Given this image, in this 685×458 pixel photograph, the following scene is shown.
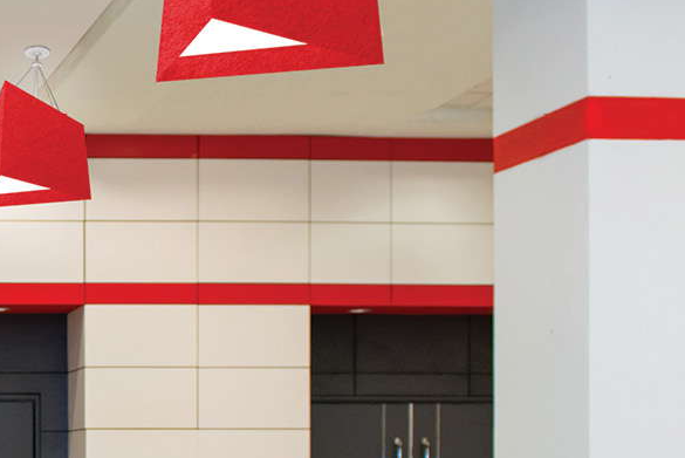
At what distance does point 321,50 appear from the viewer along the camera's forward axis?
573cm

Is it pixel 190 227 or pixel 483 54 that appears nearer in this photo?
pixel 483 54

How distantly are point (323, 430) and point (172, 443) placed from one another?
5.91 feet

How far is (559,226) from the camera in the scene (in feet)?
21.5

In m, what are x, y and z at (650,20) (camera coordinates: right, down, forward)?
(1.31, -0.89, 6.47)

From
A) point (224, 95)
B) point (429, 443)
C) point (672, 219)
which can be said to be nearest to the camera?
point (672, 219)

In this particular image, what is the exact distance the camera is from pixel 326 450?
14094 millimetres

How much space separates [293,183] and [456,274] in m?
1.72

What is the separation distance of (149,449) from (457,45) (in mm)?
4819

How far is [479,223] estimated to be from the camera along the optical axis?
13.8m

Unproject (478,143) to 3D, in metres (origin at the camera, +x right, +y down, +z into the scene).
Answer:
(1.26, -0.79, 13.88)

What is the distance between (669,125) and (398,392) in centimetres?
817

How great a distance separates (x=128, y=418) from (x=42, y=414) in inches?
50.9

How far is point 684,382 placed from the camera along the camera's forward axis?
6.33 m

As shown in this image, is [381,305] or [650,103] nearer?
[650,103]

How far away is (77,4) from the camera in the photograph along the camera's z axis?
9.28m

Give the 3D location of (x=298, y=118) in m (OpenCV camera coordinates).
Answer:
(-0.39, -0.95, 12.75)

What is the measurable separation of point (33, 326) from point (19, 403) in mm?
752

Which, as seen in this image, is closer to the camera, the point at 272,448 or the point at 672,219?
the point at 672,219

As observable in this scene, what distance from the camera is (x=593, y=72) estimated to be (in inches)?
252

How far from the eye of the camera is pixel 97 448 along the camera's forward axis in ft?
42.1

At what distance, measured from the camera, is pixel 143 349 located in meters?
13.0

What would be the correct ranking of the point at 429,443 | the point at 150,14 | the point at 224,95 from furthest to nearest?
the point at 429,443, the point at 224,95, the point at 150,14
